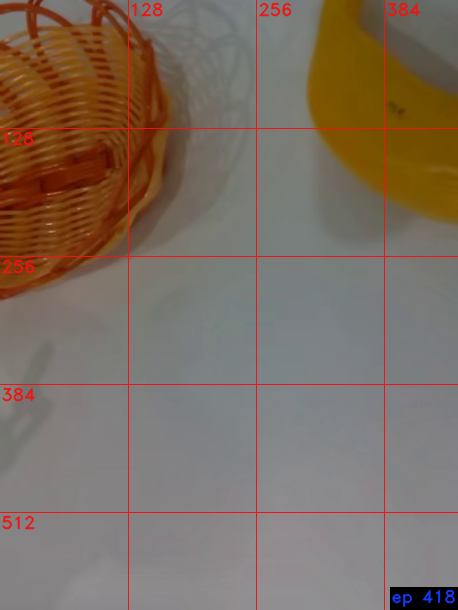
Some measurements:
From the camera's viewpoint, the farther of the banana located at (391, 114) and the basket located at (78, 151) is the basket.
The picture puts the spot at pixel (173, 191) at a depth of 25.2 centimetres.
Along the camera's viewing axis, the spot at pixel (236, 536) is 23.2 centimetres out.
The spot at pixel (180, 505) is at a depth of 24.5 centimetres.
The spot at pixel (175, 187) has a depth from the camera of 25.2 centimetres.
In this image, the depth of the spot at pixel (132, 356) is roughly 25.9 centimetres.
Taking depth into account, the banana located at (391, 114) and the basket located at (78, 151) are 15.2 centimetres apart.
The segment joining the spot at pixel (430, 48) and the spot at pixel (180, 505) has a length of 20.2 centimetres.
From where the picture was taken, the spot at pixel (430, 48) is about 20.5 centimetres away.
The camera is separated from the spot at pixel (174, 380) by 24.9 centimetres.
